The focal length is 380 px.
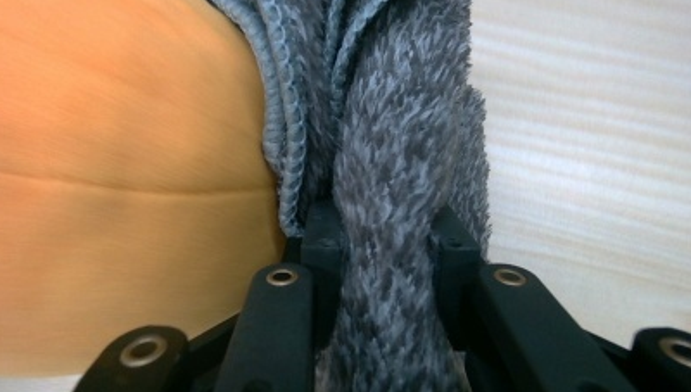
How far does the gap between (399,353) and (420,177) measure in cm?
3.6

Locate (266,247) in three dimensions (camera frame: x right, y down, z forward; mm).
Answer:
(-23, 15, 111)

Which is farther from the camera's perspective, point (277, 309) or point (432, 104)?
point (432, 104)

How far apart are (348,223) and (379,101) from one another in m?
0.029

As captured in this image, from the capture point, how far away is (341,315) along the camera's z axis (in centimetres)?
7.6

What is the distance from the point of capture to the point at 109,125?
93mm

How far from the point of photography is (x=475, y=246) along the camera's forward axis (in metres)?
0.075

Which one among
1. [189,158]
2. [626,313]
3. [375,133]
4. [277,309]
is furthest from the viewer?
[626,313]

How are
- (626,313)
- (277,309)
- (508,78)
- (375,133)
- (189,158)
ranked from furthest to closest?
(508,78) > (626,313) > (189,158) > (375,133) > (277,309)

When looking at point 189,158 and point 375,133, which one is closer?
point 375,133

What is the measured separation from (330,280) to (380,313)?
12 millimetres

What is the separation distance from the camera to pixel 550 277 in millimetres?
145

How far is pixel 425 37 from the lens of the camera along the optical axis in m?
0.088

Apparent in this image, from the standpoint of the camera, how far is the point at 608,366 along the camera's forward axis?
5.0 cm

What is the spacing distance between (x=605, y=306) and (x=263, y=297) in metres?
0.137

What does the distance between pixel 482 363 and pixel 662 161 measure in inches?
6.06

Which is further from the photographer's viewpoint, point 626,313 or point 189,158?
point 626,313

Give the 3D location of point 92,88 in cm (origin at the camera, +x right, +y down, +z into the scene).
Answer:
(-6.2, -2.6, 9.1)

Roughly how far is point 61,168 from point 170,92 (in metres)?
0.032

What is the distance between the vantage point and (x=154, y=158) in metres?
0.099

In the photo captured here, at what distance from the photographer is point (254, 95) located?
96 mm

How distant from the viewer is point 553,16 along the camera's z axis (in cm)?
19.3

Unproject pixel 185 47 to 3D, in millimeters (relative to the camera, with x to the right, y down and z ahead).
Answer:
(-44, -41, 103)
